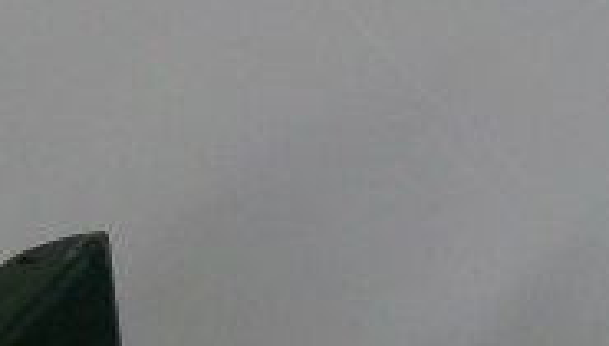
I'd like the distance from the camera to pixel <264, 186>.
18.2 cm

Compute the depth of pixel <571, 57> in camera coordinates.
18.8 cm

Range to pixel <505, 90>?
18.5 cm

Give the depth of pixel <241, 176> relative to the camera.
18.6 cm

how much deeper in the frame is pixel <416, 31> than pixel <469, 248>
4.7 cm

